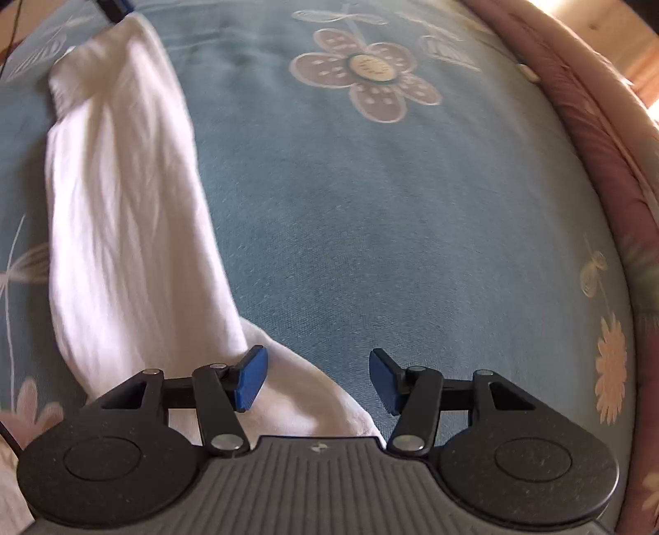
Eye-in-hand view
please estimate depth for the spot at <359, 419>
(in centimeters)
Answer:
Approximately 14.5 cm.
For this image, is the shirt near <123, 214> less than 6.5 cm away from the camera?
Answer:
No.
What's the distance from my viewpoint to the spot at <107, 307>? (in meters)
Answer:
Approximately 0.117 m.
